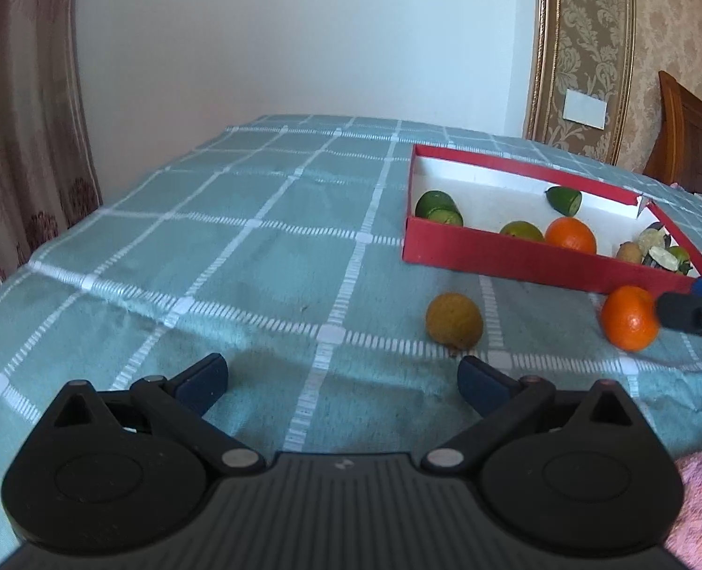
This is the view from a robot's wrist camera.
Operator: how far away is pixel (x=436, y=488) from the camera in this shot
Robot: 5.4 centimeters
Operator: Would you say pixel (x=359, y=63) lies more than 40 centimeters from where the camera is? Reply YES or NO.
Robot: YES
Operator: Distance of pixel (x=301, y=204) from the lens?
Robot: 29.7 centimeters
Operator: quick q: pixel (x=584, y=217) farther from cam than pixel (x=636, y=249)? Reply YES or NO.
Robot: YES
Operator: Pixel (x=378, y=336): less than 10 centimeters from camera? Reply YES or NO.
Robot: NO
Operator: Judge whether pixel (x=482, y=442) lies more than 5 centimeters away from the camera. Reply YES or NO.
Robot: YES
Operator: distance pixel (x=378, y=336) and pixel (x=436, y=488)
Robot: 12.3 centimeters
